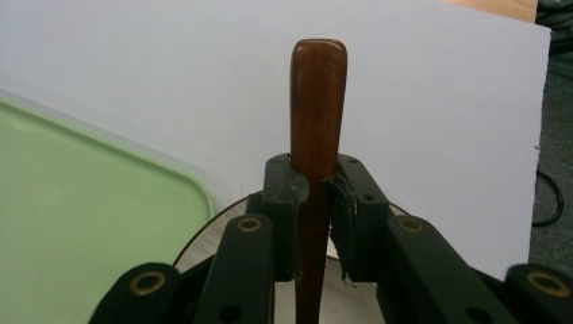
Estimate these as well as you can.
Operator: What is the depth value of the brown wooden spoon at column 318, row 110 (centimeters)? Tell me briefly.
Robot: About 8.3 cm.
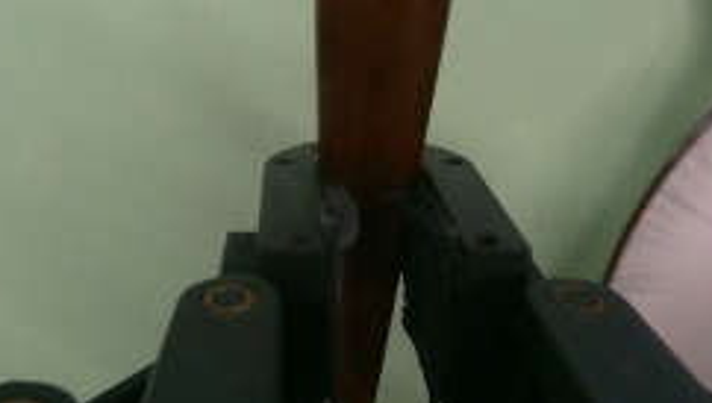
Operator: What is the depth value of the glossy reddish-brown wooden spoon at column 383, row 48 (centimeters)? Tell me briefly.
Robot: About 8.2 cm.
